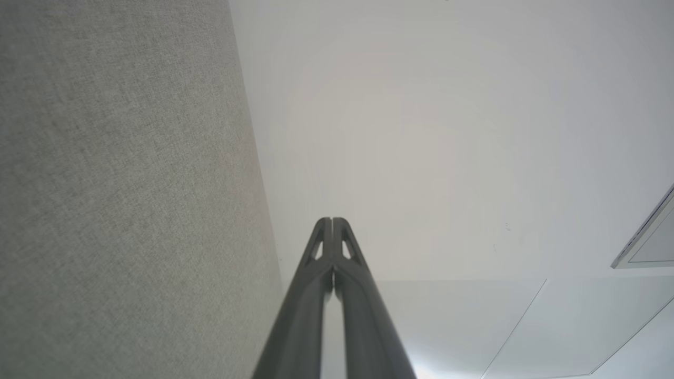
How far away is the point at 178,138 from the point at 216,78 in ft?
0.35

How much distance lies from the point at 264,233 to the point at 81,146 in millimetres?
311

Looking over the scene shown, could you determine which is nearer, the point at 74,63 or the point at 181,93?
the point at 74,63

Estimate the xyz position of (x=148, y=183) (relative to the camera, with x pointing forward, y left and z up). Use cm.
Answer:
(18.2, 13.2, -0.2)

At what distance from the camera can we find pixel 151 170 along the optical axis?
0.19 m

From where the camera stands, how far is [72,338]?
0.13 meters

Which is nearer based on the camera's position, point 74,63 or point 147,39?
point 74,63

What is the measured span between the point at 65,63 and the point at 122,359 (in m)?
0.18

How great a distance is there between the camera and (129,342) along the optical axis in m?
0.17

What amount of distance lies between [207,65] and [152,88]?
95 millimetres

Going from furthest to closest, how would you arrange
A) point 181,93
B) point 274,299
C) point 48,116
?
point 274,299 → point 181,93 → point 48,116

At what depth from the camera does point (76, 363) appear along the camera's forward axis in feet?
0.44

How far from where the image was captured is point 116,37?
15.5cm

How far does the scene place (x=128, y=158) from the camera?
6.55 inches

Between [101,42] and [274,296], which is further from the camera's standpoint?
[274,296]

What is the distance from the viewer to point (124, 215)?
16.4 cm

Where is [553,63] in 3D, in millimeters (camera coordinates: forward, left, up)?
(421, -373, 201)

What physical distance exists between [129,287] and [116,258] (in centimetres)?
2.4

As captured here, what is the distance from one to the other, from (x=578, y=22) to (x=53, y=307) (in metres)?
0.69

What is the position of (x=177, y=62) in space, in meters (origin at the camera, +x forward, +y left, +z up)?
(0.214, 0.131, 0.100)

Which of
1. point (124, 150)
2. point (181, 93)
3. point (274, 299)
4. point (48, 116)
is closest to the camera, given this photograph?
point (48, 116)

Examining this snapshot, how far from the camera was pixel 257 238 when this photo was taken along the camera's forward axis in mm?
393

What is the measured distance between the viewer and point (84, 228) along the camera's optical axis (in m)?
0.14
